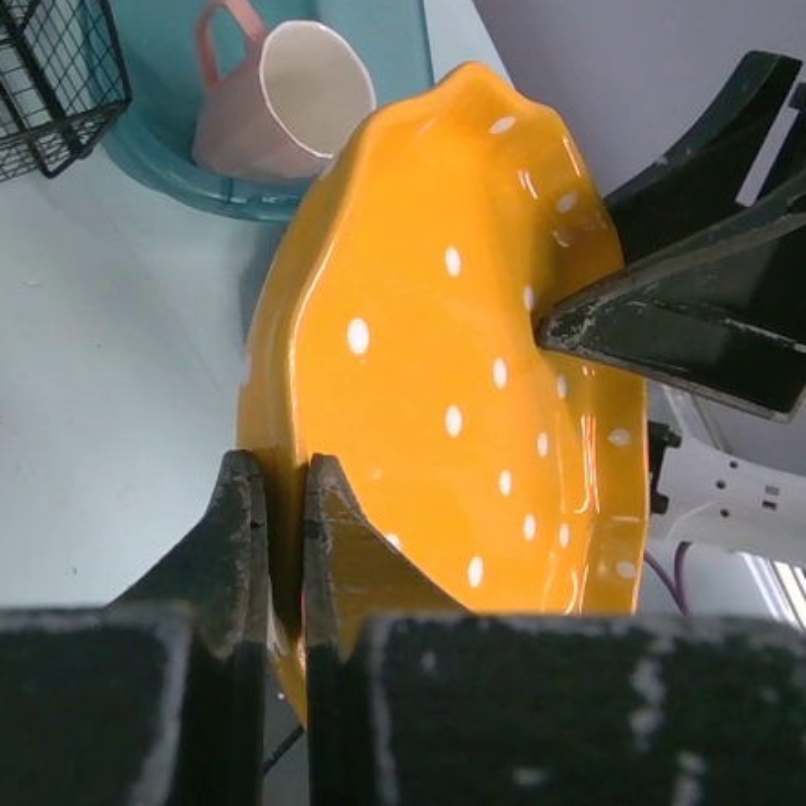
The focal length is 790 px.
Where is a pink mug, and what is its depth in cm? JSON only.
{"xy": [304, 79], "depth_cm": 48.4}
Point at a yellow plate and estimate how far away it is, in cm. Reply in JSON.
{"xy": [481, 430], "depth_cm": 21.6}
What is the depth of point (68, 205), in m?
0.48
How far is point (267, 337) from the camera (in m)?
0.14
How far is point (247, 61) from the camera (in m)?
0.44
